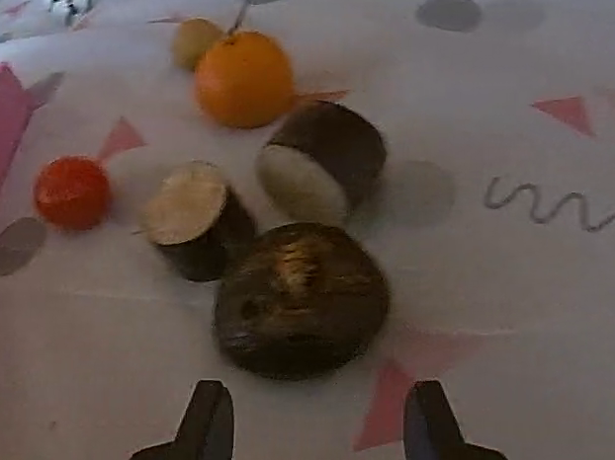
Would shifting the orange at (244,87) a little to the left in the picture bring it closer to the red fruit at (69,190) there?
yes
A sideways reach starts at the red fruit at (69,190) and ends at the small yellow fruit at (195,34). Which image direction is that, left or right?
right
